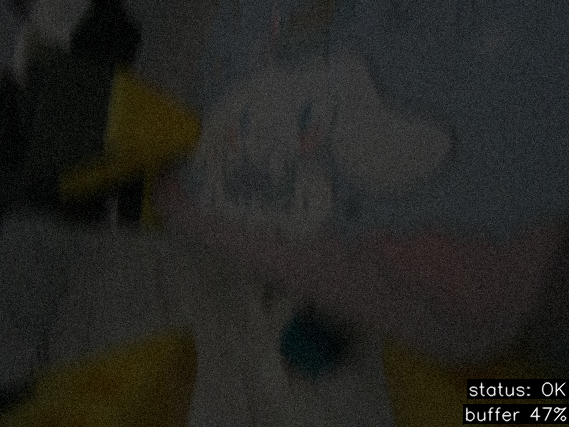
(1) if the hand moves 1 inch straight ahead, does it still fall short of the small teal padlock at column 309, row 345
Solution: Yes
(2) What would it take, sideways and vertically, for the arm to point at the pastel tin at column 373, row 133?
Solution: 0.7 inches right / 2.2 inches up
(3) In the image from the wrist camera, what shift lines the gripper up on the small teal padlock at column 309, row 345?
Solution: 0.4 inches right / 1.5 inches down
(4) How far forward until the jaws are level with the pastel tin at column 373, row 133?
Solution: 0.3 inches
